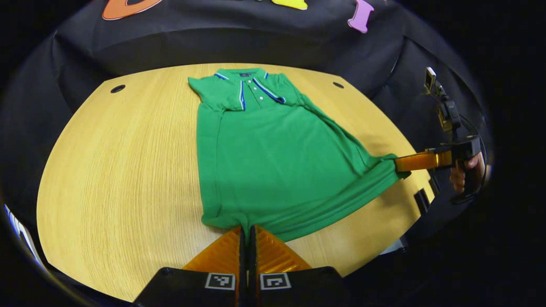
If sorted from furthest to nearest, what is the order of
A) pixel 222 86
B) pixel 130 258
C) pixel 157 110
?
pixel 222 86, pixel 157 110, pixel 130 258

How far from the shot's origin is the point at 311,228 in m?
0.195

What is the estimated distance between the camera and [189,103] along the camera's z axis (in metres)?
0.312

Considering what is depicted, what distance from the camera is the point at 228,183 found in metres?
0.218

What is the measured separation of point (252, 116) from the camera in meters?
0.318

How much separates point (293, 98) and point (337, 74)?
444 mm

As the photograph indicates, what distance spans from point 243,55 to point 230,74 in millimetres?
213

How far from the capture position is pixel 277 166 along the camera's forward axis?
0.841ft

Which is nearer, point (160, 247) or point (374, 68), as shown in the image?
point (160, 247)

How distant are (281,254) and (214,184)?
0.485 ft

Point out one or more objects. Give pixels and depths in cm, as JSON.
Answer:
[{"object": "round pale wood-grain table", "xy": [126, 180], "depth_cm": 17.3}]

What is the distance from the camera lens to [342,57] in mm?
563

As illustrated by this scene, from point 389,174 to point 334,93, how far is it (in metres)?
0.386

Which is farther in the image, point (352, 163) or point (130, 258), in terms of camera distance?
point (352, 163)

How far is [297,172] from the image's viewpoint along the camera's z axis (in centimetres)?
25.8

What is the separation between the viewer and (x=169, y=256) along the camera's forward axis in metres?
0.133

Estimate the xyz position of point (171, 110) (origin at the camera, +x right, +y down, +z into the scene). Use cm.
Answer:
(-20.5, -10.6, 28.9)

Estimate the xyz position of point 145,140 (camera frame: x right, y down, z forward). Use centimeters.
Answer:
(-21.6, -2.8, 22.5)
